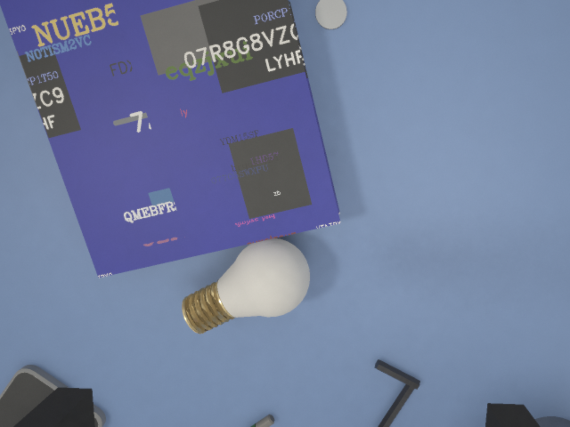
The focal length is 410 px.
| fingertip-nearest of the bulb at (251, 286), the coin at (330, 13) | the bulb |
| horizontal and vertical fingertip correction for the book at (175, 123) | 75 millimetres to the left and 84 millimetres up |
| fingertip-to-hex key at (403, 395) distance | 197 millimetres |
| lateral gap from the fingertips to pixel (5, 326) | 216 millimetres to the left |
| finger-to-pixel (425, 402) gap | 212 millimetres |
| required lateral move for pixel (517, 293) | right |
